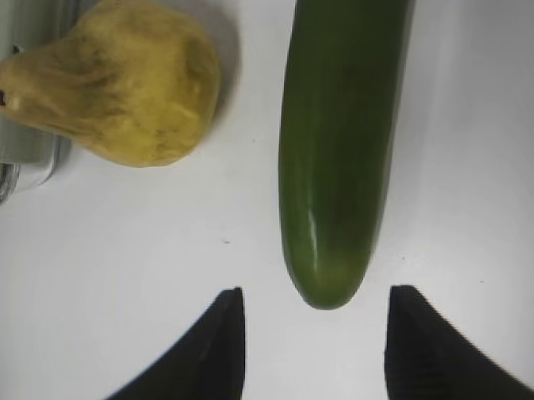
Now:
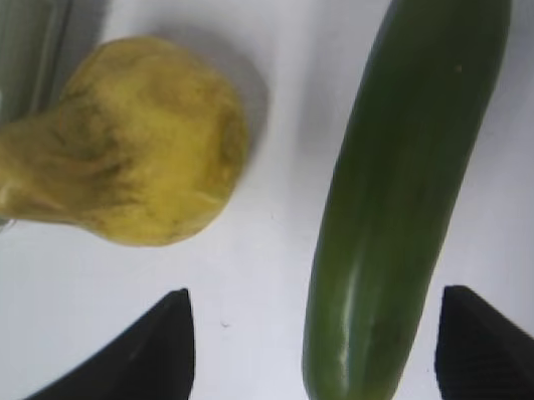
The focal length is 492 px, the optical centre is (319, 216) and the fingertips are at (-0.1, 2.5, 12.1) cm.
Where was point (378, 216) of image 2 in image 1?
[323, 102]
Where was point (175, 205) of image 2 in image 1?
[156, 114]
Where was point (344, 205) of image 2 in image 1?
[294, 99]
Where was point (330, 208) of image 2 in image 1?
[284, 106]
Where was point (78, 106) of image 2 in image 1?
[72, 38]
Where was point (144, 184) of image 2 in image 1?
[126, 95]
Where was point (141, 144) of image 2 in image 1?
[121, 62]
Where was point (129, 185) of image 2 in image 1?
[114, 96]
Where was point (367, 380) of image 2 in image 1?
[335, 251]
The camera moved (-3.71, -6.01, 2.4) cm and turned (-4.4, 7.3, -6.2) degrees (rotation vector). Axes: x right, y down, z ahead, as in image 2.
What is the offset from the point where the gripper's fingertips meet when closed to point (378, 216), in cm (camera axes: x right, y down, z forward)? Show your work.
Same point in image 1: (323, 102)
Lens distortion: small
With the camera's turn undone = (323, 102) rotated by (4.4, -7.3, 6.2) degrees = (274, 58)
Disparity in y = 58 - 216 = -158 px
Pixels from centre = 58 - 216 = -158 px
Depth = (focal length * move down - pixels from centre * move ahead) / disparity = (492 * (-6.01) - (-158) * 2.4) / (-158) = (-2956.92 - (-379.2)) / (-158) = -2577.72 / (-158) = 16.3 cm
Right of the camera = (x - centre x) * depth / focal length = (378 - 319) * 16.3 / 492 = 2.0 cm
Down from the camera = (y - centre y) * depth / focal length = (216 - 216) * 16.3 / 492 = 0.0 cm
From the fingertips = (right, down, depth) - fingertips = (2.0, 0.0, 16.3) - (-0.1, 2.5, 12.1) = (2.1, -2.5, 4.2) cm
Is that point where the fingertips would close? no
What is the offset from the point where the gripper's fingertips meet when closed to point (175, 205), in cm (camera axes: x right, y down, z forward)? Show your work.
Same point in image 1: (156, 114)
Lens distortion: small
With the camera's turn undone = (156, 114) rotated by (4.4, -7.3, 6.2) degrees = (94, 45)
Disparity in y = 45 - 205 = -160 px
Pixels from centre = 45 - 216 = -171 px
Depth = (focal length * move down - pixels from centre * move ahead) / disparity = (492 * (-6.01) - (-171) * 2.4) / (-160) = (-2956.92 - (-410.4)) / (-160) = -2546.52 / (-160) = 15.9 cm
Right of the camera = (x - centre x) * depth / focal length = (175 - 319) * 15.9 / 492 = -4.7 cm
Down from the camera = (y - centre y) * depth / focal length = (205 - 216) * 15.9 / 492 = -0.4 cm
From the fingertips = (right, down, depth) - fingertips = (-4.7, -0.4, 15.9) - (-0.1, 2.5, 12.1) = (-4.6, -2.9, 3.8) cm
Is that point where the fingertips would close? no
